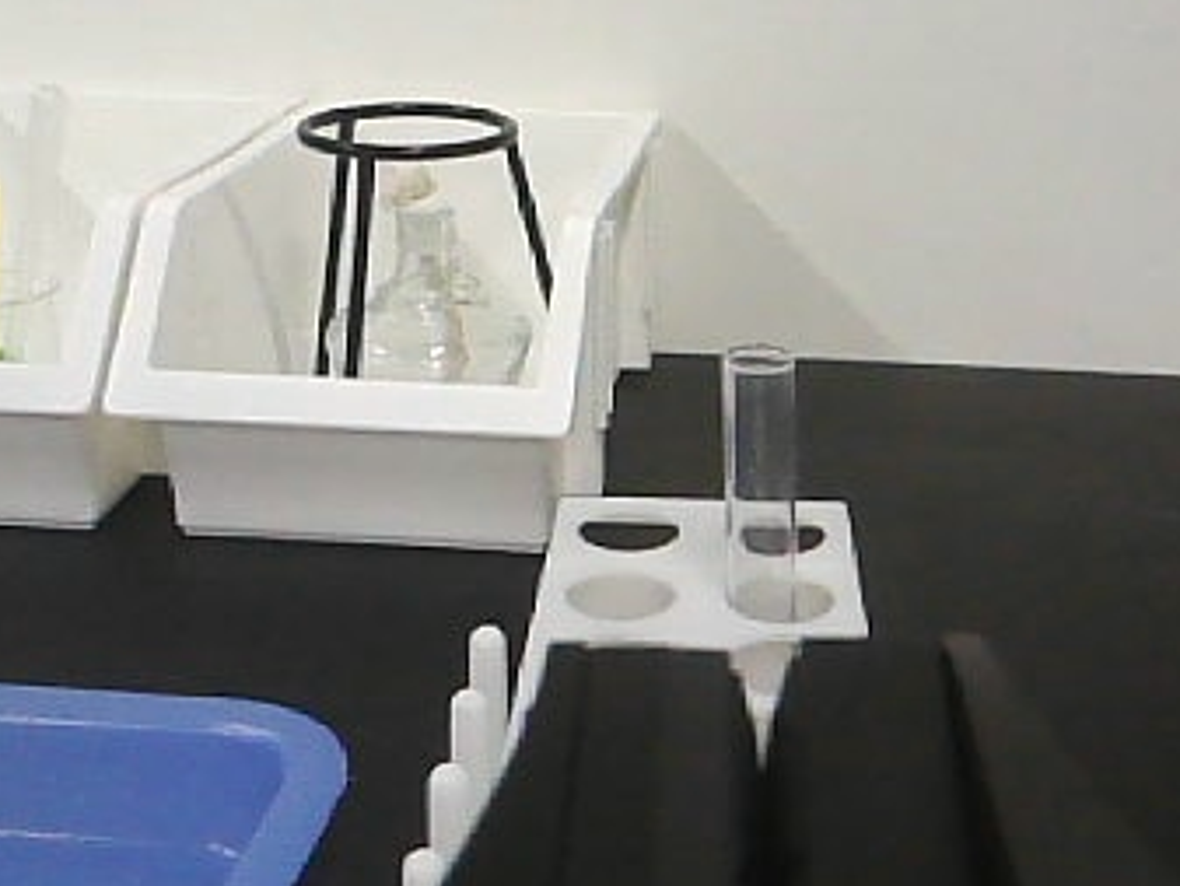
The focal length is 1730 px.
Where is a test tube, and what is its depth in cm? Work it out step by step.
Position in the image: (761, 369)
Opposite edges: (758, 344), (763, 617)
Apparent size = √((763 - 758)² + (617 - 344)²) = 273 px
Physical size ≈ 5.8 cm
Distance from the camera = focal length · physical size / apparent size = 1730 · 5.8 / 273 = 36.8 cm
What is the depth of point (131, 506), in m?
0.625
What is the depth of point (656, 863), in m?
0.087
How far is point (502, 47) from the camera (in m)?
0.761
